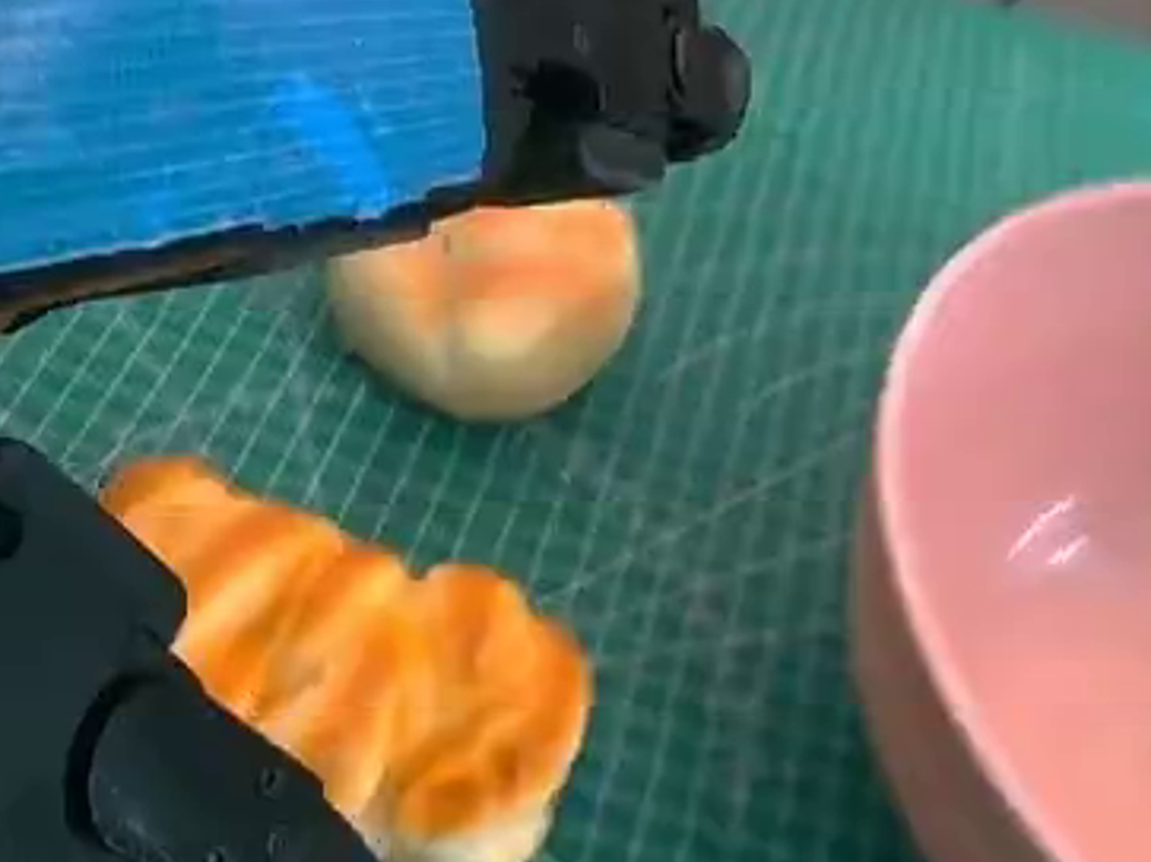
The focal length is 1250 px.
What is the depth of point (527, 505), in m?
0.313
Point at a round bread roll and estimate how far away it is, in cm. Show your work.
Position in the image: (493, 315)
Edge pixels: (339, 328), (640, 302)
Size in the image = √((640 - 339)² + (328 - 302)²) = 302 px
Physical size ≈ 7.9 cm
Distance from the camera = focal length · physical size / size in the image = 1250 · 7.9 / 302 = 32.7 cm
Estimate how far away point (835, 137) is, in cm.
41.9
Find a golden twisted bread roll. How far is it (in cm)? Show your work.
Position in the image: (423, 695)
Edge pixels: (184, 461), (548, 819)
Size in the image = √((548 - 184)² + (819 - 461)²) = 511 px
Physical size ≈ 10.4 cm
Distance from the camera = focal length · physical size / size in the image = 1250 · 10.4 / 511 = 25.4 cm
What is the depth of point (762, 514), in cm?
32.2
